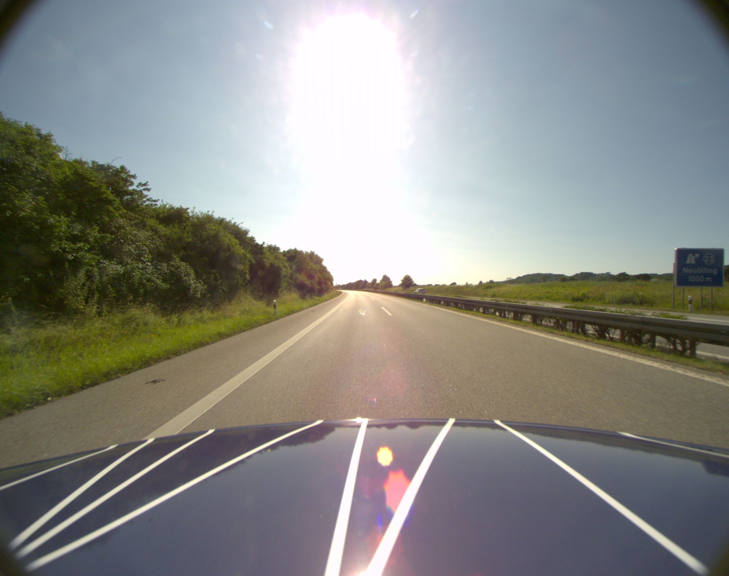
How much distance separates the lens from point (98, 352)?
764 centimetres

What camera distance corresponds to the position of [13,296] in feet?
22.7

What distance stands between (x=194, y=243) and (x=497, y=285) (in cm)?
5245

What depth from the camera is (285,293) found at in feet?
99.9

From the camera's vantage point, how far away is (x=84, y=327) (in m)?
8.24

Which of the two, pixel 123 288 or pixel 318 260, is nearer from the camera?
pixel 123 288

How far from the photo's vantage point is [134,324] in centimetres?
970

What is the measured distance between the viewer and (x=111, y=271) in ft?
33.5

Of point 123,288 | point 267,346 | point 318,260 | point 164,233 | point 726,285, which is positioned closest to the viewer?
point 267,346

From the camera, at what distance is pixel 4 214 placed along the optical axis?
6.69 metres

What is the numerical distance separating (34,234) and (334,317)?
11139 mm

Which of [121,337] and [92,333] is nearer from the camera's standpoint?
[92,333]

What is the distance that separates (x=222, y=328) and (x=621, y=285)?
38.3 metres

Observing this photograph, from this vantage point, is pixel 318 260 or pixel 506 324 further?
pixel 318 260

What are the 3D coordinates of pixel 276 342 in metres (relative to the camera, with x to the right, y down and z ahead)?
(-2.90, 1.66, 8.28)

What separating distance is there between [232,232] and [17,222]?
55.1 feet

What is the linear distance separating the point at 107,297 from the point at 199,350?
564 cm

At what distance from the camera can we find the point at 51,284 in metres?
8.11

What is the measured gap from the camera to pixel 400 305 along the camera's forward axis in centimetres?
2276

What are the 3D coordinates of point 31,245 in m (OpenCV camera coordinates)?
(-9.21, -1.25, 7.05)

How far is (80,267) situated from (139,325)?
8.44 feet

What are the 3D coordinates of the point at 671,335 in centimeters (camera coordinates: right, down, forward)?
(605, 88, 506)

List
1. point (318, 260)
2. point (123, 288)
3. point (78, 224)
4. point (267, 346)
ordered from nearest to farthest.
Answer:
point (267, 346) < point (78, 224) < point (123, 288) < point (318, 260)
